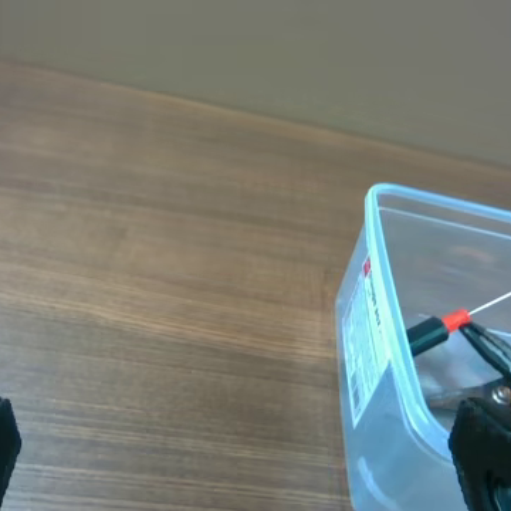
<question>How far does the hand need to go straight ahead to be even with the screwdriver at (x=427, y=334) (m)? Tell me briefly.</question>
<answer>About 0.176 meters, forward only.</answer>
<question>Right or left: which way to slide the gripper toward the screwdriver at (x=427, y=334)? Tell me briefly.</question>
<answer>Right.</answer>
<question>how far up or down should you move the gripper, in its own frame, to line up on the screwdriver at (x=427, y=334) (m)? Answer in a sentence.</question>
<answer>Move 0.105 meters down.</answer>
